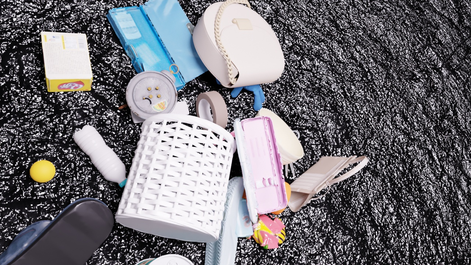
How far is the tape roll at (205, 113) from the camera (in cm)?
77.1
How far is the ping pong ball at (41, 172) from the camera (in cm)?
60.6
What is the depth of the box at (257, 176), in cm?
67.0
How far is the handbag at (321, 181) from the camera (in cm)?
79.2
